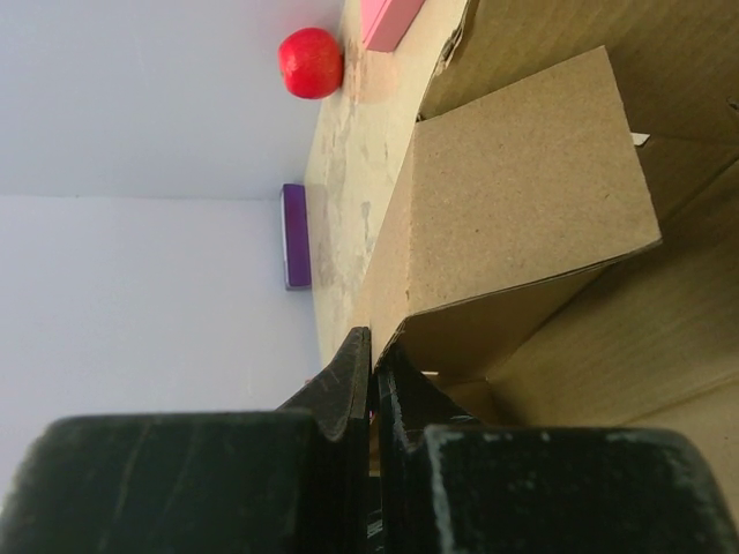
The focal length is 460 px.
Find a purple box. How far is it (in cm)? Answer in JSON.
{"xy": [296, 251], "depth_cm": 80.1}
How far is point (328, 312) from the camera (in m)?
0.678
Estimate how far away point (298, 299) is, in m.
0.828
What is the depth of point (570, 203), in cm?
7.9
